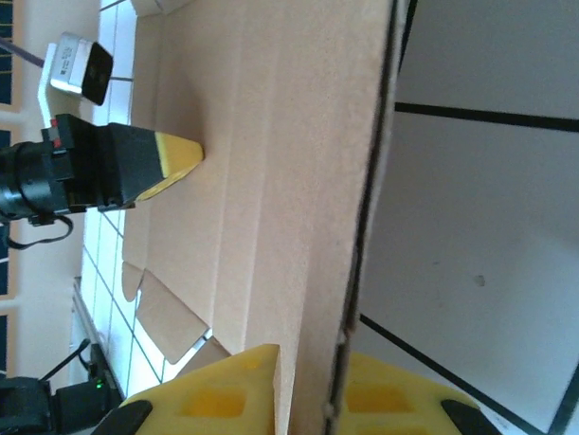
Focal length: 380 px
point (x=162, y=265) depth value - 37.1 cm.
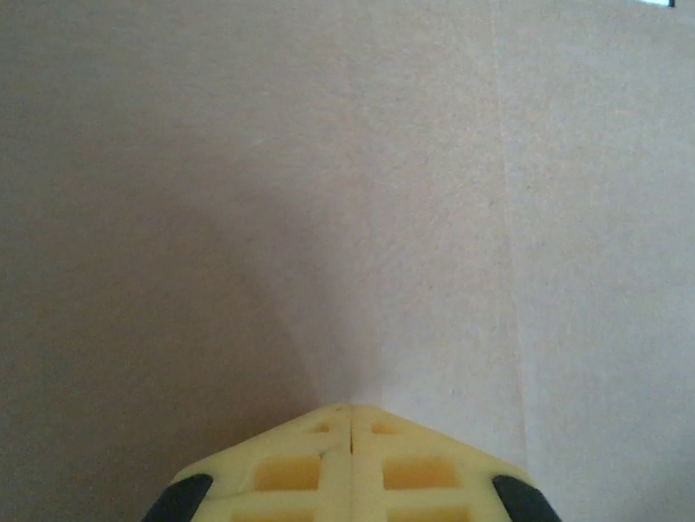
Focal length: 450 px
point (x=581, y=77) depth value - 15.4 cm.
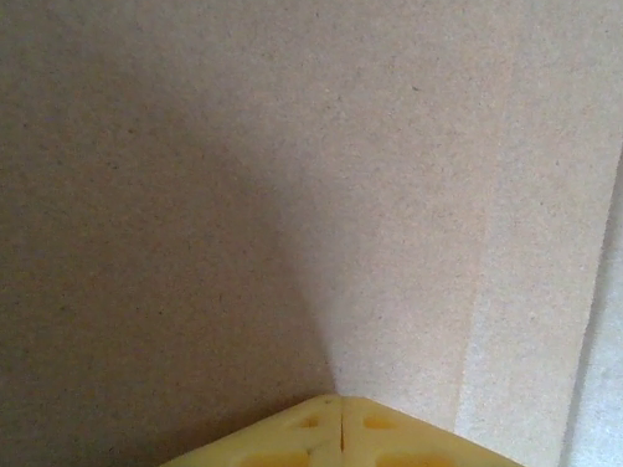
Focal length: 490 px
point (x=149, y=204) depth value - 7.3 cm.
